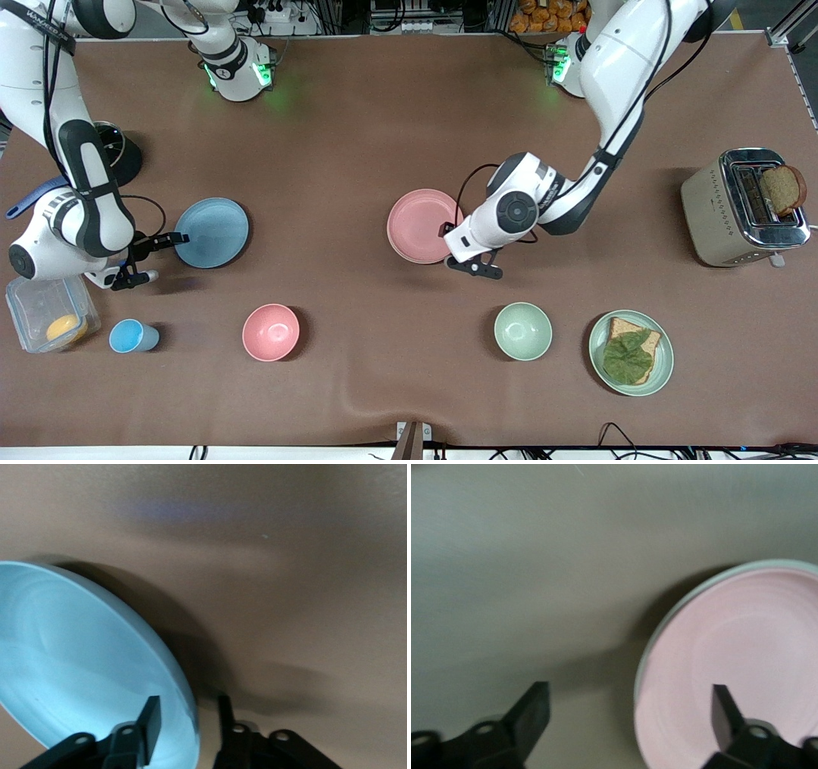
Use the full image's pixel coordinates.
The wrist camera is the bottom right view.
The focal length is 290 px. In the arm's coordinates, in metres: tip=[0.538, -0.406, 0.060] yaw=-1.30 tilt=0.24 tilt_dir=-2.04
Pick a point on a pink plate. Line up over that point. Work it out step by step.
Pink plate: pixel (769, 649)
Spot straight below the gripper: (621, 654)
Offset right in the image: about 0.112 m
Offset up in the image: about 0.000 m
Image right, in the arm's axes = (cos(yaw), sin(yaw)) = (cos(-1.30), sin(-1.30)) = (0.267, -0.964)
Image up, in the arm's axes = (-sin(yaw), cos(yaw)) = (0.964, 0.267)
Move = offset right * image right + offset up * image up = 0.112 * (0.267, -0.964) + 0.000 * (0.964, 0.267) = (0.030, -0.108) m
New position = tip + move = (0.538, -0.406) + (0.030, -0.108) = (0.568, -0.514) m
Distance to move = sqrt(0.030^2 + (-0.108)^2) = 0.112 m
Lined up already (within 0.02 m)? 0.112 >= 0.02, so no
